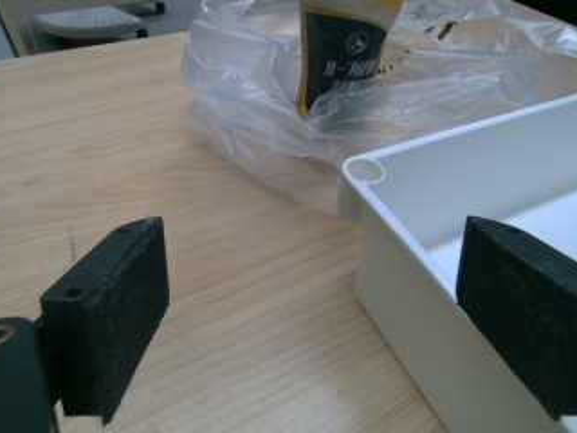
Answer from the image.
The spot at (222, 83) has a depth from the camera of 219 mm.
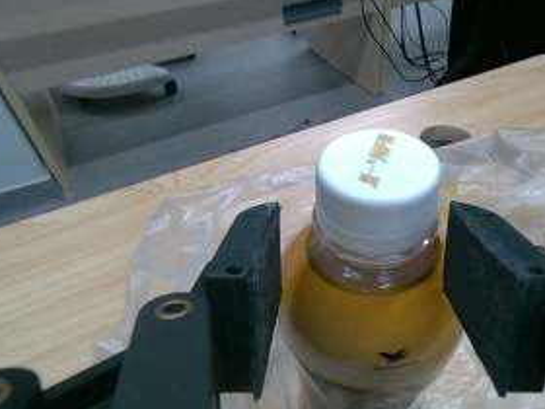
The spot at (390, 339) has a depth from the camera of 89 mm.
